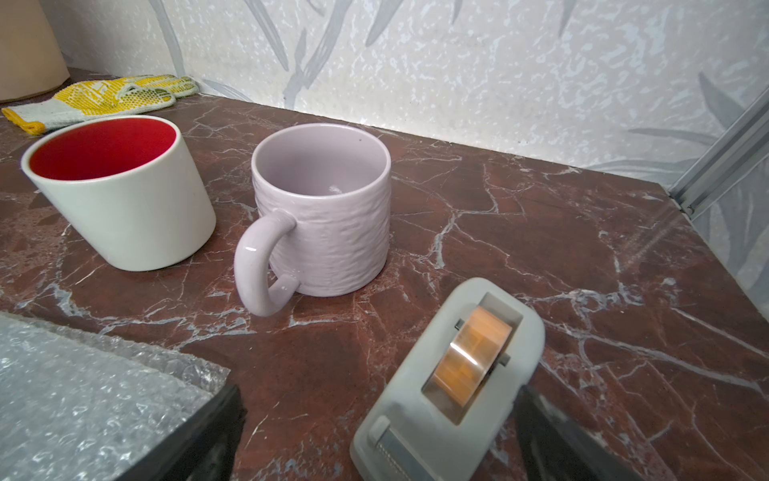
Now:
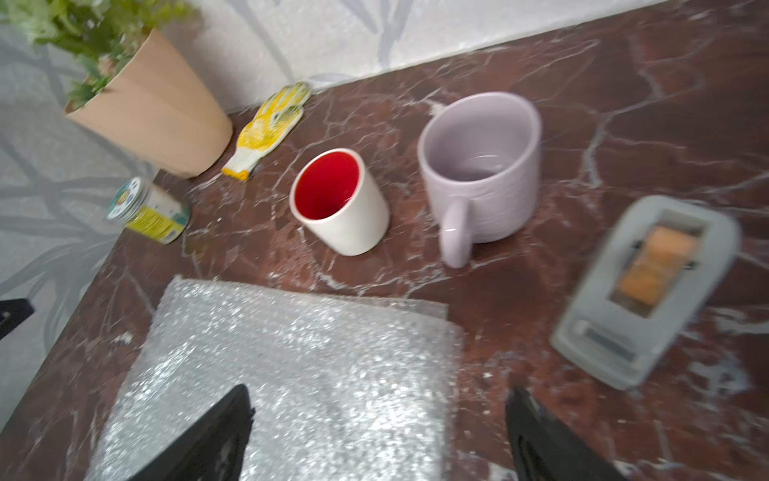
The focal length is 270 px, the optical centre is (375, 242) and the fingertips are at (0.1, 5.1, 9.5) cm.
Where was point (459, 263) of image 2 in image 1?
[258, 308]
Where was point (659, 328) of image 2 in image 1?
[468, 442]
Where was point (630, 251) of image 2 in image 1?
[452, 332]
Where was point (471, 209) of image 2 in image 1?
[293, 234]
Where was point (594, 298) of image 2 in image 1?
[406, 388]
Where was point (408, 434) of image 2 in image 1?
out of view
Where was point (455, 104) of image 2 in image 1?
[318, 125]
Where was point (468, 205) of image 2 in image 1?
[287, 225]
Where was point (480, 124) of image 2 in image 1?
[340, 159]
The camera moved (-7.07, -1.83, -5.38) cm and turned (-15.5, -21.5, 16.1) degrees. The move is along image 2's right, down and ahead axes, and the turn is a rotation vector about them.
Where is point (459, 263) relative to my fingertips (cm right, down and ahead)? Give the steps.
Match in image 1: (258, 308)
Lens distortion: small
Corrected for the turn = (258, 308) rotated by (15.5, 21.5, -16.1) degrees = (378, 245)
Parallax in x = 378 - 459 = -81 px
Pixels from centre = 378 - 375 = 3 px
Depth = (focal length · move right - pixels from centre · move ahead) / parallax = (270 · (-7.07) - 3 · (-5.38)) / (-81) = (-1908.9 - (-16.14)) / (-81) = -1892.76 / (-81) = 23.4 cm
Right of the camera = (x - centre x) · depth / focal length = (459 - 375) · 23.4 / 270 = 7.3 cm
Down from the camera = (y - centre y) · depth / focal length = (263 - 242) · 23.4 / 270 = 1.8 cm
From the fingertips = (right, down, depth) - fingertips = (7.3, 1.8, 23.4) - (0.1, 5.1, 9.5) = (7.2, -3.3, 13.9) cm
If I closed now, would that point be between the fingertips? no
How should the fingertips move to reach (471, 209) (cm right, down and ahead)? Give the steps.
Match in image 1: (293, 234)
Lens distortion: small
Corrected for the turn = (293, 234) rotated by (15.5, 21.5, -16.1) degrees = (386, 170)
Parallax in x = 386 - 471 = -85 px
Pixels from centre = 386 - 375 = 11 px
Depth = (focal length · move right - pixels from centre · move ahead) / parallax = (270 · (-7.07) - 11 · (-5.38)) / (-85) = (-1908.9 - (-59.18)) / (-85) = -1849.72 / (-85) = 21.8 cm
Right of the camera ≈ 7.7 cm
Down from the camera ≈ -2.5 cm
From the fingertips = (right, down, depth) - fingertips = (7.7, -2.5, 21.8) - (0.1, 5.1, 9.5) = (7.6, -7.6, 12.3) cm
If I closed now, would that point be between the fingertips? no
